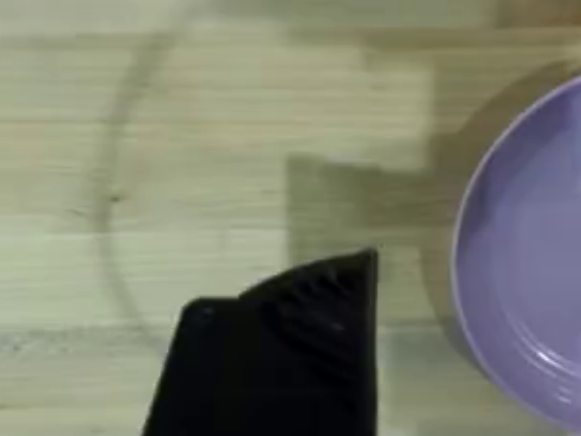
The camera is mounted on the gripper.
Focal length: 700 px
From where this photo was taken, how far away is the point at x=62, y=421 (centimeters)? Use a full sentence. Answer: Looking through the camera, the point at x=62, y=421 is about 37.5 centimetres away.
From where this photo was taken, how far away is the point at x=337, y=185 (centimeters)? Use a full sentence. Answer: Looking through the camera, the point at x=337, y=185 is about 33.2 centimetres away.
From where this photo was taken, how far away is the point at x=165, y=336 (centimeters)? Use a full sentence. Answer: Looking through the camera, the point at x=165, y=336 is about 35.9 centimetres away.
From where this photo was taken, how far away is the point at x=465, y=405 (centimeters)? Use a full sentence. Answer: Looking through the camera, the point at x=465, y=405 is about 34.6 centimetres away.
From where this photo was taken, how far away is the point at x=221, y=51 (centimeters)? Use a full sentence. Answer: Looking through the camera, the point at x=221, y=51 is about 32.8 centimetres away.
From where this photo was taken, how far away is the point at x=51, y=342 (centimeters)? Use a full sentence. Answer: Looking through the camera, the point at x=51, y=342 is about 36.7 centimetres away.
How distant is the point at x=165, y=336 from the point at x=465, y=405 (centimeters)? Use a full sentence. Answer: distance from the point at x=465, y=405 to the point at x=165, y=336 is roughly 15.4 centimetres
